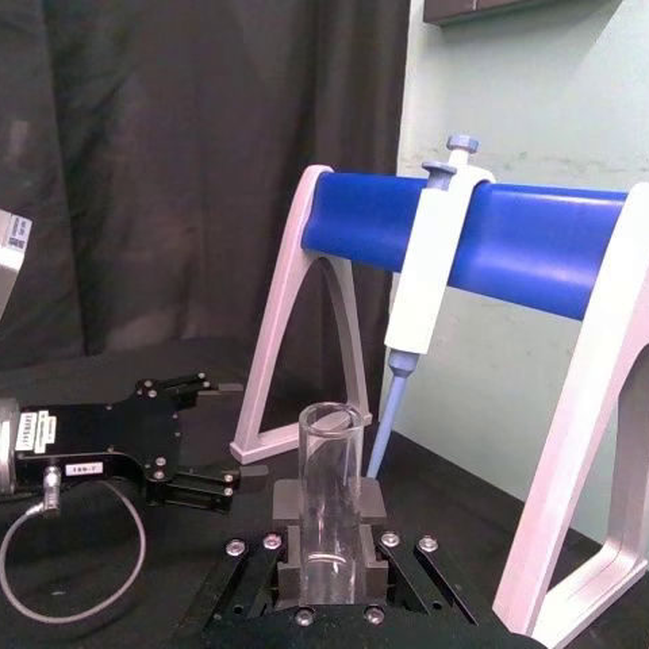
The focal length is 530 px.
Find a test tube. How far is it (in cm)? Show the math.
Pixel: (335, 453)
Endpoints: (302, 504), (358, 504)
Apparent size = 358 - 302 = 56 px
Real size ≈ 1.5 cm
Distance = focal length * real size / apparent size = 530 * 1.5 / 56 = 14.2 cm
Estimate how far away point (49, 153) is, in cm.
64.8
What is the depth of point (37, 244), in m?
0.668
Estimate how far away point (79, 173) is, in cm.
67.8
